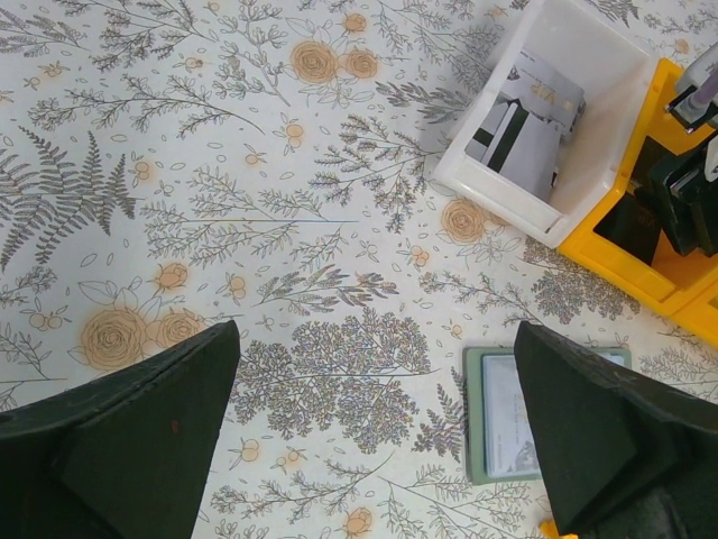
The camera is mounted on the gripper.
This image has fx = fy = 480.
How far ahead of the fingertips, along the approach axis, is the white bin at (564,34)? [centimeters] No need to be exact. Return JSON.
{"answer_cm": 34}

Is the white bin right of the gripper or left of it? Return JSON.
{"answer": "right"}

